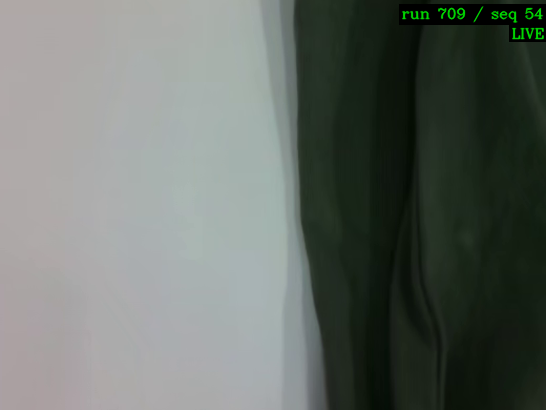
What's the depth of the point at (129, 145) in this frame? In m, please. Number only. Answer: 0.185
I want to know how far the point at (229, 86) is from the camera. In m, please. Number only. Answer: 0.200
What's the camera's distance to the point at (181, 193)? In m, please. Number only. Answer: 0.188
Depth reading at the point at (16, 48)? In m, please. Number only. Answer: 0.179
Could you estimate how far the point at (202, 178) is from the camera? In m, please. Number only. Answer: 0.191
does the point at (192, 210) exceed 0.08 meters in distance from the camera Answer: yes
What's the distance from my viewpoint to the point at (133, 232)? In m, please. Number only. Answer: 0.181
